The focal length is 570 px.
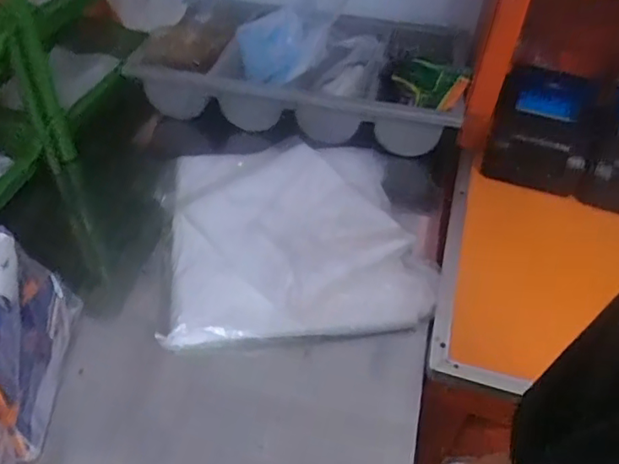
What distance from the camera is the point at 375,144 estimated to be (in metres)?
0.820

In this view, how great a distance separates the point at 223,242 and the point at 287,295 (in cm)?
11.3

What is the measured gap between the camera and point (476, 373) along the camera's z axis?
57.3cm

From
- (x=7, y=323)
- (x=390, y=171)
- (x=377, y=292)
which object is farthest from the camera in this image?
(x=390, y=171)

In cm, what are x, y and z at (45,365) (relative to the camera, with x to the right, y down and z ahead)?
(-25.8, 13.1, 55.4)

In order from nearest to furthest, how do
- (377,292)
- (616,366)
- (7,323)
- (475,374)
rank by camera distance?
(616,366), (7,323), (475,374), (377,292)

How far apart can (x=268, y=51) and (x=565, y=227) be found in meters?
0.512

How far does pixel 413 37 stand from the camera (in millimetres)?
1005

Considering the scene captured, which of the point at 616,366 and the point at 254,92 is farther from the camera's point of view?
the point at 254,92

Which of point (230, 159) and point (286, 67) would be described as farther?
point (286, 67)

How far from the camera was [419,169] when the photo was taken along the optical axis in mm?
845

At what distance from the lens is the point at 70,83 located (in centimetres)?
104.6

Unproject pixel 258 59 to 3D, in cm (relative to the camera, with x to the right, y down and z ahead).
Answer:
(-8.2, -28.0, 92.2)

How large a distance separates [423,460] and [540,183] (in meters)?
0.445

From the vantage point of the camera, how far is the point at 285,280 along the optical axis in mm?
662

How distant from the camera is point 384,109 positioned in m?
0.767

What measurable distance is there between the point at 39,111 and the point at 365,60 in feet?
1.868

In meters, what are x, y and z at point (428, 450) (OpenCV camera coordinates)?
(0.121, 0.222, 0.575)

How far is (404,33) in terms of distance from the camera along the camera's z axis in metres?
0.985

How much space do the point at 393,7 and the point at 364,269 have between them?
430mm

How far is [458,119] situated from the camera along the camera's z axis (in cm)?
75.3

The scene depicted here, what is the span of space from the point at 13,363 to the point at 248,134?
52.7 centimetres

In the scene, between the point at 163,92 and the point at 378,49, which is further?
the point at 378,49
